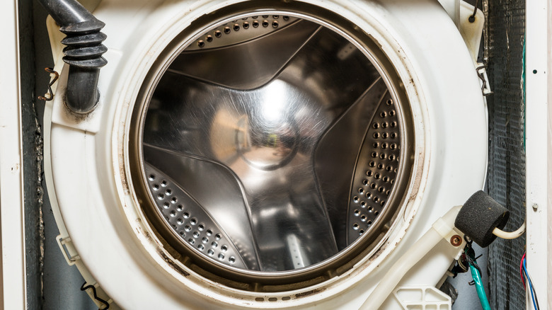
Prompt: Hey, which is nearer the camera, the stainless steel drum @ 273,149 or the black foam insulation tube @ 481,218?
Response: black foam insulation tube

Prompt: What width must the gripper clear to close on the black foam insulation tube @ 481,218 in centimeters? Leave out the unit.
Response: 5

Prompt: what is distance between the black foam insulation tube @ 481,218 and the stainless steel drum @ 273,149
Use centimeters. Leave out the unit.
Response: 31

